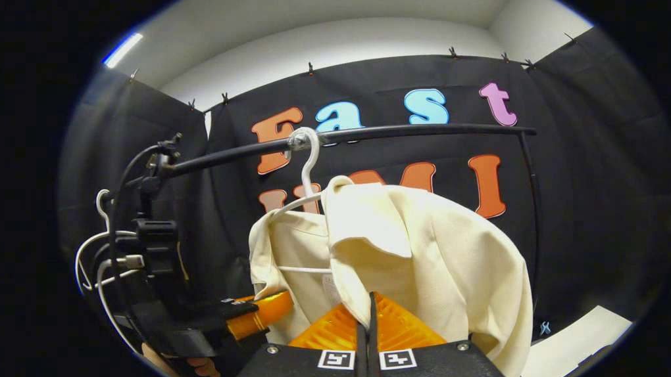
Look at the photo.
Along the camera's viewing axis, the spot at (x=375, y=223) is 16.4 cm out.
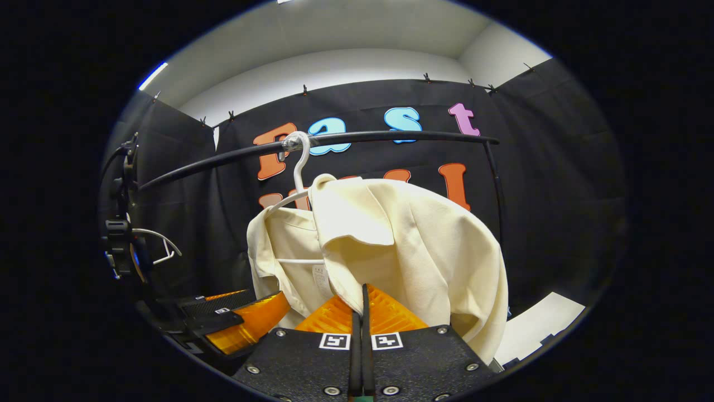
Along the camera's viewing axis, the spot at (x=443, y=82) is 85.3 cm out.
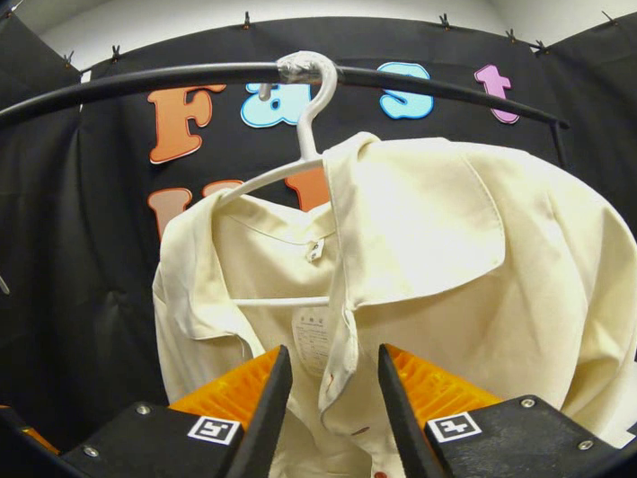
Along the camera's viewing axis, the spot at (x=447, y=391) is 8.7 cm out.
